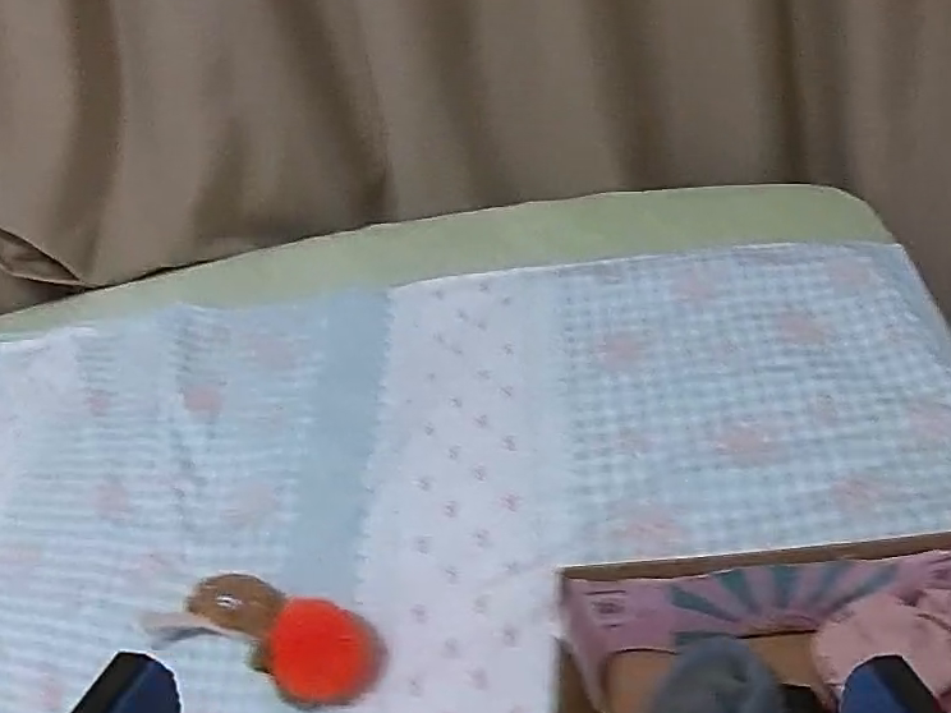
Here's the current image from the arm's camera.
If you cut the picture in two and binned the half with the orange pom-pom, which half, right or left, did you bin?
Left.
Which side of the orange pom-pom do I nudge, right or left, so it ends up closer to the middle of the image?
Left.
